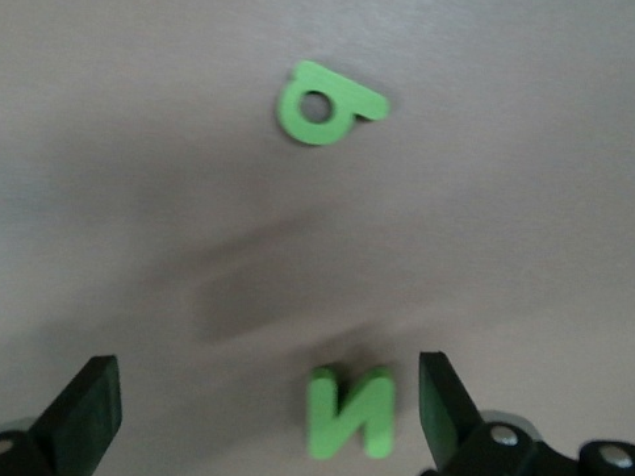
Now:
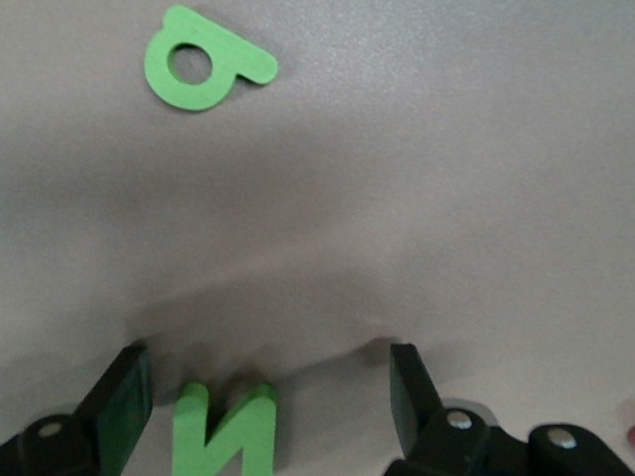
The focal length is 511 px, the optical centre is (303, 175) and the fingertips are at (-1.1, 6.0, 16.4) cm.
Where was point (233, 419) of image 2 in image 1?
[356, 397]
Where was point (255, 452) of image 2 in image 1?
[376, 424]
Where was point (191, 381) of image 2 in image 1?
[320, 366]
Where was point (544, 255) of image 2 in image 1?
[613, 249]
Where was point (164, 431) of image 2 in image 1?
[298, 408]
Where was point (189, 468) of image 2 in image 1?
[323, 437]
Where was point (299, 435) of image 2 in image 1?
[414, 404]
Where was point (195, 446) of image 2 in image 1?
[327, 419]
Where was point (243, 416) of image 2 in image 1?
[364, 394]
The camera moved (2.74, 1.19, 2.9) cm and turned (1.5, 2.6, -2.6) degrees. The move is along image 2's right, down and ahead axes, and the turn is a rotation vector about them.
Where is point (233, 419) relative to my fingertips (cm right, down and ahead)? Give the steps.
Match in image 1: (356, 397)
Lens distortion: small
Corrected for the turn = (356, 397) rotated by (-1.5, -2.6, 2.6) degrees = (323, 414)
Parallax in x = 323 - 233 = 90 px
Pixels from centre = 323 - 303 = 20 px
Depth = (focal length * move right - pixels from centre * move ahead) / parallax = (511 * 2.74 - 20 * 2.9) / 90 = (1400.14 - 58) / 90 = 1342.14 / 90 = 14.9 cm
Right of the camera = (x - centre x) * depth / focal length = (233 - 303) * 14.9 / 511 = -2.0 cm
Down from the camera = (y - centre y) * depth / focal length = (419 - 175) * 14.9 / 511 = 7.1 cm
From the fingertips = (right, down, depth) - fingertips = (-2.0, 7.1, 14.9) - (-1.1, 6.0, 16.4) = (-0.9, 1.1, -1.5) cm
Between the fingers? yes
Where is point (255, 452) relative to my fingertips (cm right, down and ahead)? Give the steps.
Match in image 1: (376, 424)
Lens distortion: small
Corrected for the turn = (376, 424) rotated by (-1.5, -2.6, 2.6) degrees = (342, 442)
Parallax in x = 342 - 255 = 87 px
Pixels from centre = 342 - 303 = 39 px
Depth = (focal length * move right - pixels from centre * move ahead) / parallax = (511 * 2.74 - 39 * 2.9) / 87 = (1400.14 - 113.1) / 87 = 1287.04 / 87 = 14.8 cm
Right of the camera = (x - centre x) * depth / focal length = (255 - 303) * 14.8 / 511 = -1.4 cm
Down from the camera = (y - centre y) * depth / focal length = (452 - 175) * 14.8 / 511 = 8.0 cm
From the fingertips = (right, down, depth) - fingertips = (-1.4, 8.0, 14.8) - (-1.1, 6.0, 16.4) = (-0.3, 2.0, -1.6) cm
Between the fingers? no
